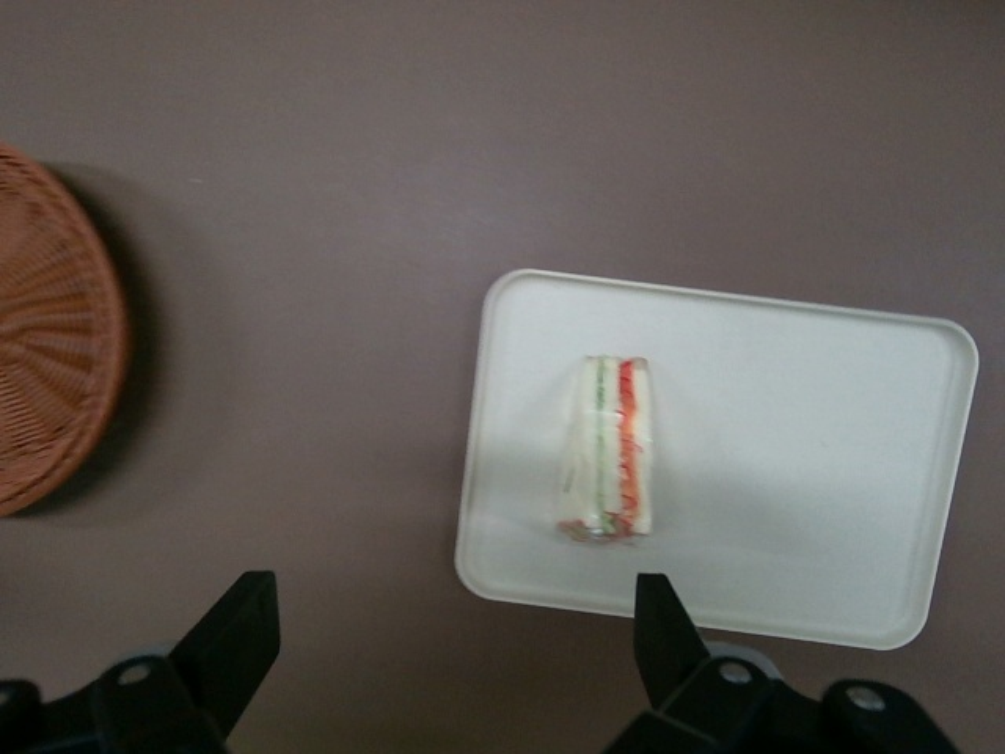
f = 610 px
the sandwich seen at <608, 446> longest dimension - 0.135m
